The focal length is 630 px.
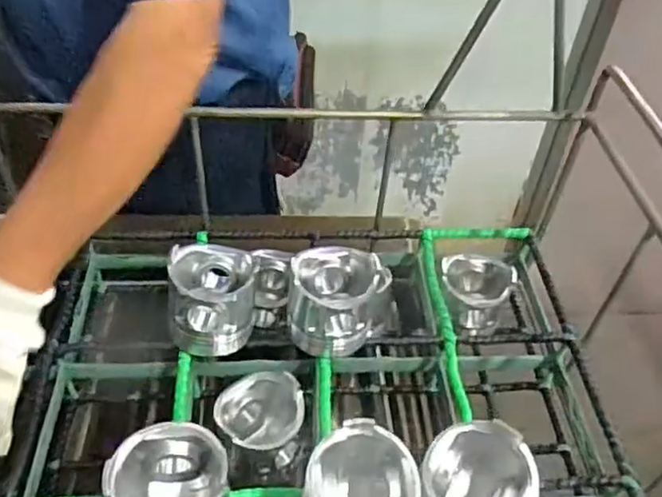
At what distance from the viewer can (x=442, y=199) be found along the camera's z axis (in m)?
1.46

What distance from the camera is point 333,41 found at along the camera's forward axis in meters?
1.19

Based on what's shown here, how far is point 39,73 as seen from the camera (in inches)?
26.95

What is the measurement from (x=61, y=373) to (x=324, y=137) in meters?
0.82

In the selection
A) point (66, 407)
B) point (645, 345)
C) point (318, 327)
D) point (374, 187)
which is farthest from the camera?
point (645, 345)

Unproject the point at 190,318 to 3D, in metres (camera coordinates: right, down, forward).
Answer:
(-0.129, 0.064, 0.577)

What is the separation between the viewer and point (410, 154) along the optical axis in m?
1.37

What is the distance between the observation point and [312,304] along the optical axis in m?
0.58

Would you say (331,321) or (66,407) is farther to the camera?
(66,407)

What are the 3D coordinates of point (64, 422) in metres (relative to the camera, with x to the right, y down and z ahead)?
(-0.274, 0.179, 0.646)

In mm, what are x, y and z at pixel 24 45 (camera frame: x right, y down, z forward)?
(-334, -222, 685)

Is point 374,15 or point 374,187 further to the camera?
point 374,187

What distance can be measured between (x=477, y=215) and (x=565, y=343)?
0.86m

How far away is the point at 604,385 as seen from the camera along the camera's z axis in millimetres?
1699

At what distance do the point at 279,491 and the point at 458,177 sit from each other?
1.03 meters

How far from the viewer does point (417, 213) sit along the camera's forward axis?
1466 mm

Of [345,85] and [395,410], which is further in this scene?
[345,85]

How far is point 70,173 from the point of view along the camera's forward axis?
0.49m

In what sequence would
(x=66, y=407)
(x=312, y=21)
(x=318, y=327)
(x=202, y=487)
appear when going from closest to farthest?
1. (x=202, y=487)
2. (x=318, y=327)
3. (x=66, y=407)
4. (x=312, y=21)

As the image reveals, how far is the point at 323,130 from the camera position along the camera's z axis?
1.31m

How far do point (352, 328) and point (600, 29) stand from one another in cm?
91.4

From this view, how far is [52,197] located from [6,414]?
18.9 cm

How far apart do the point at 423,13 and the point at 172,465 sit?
0.95 meters
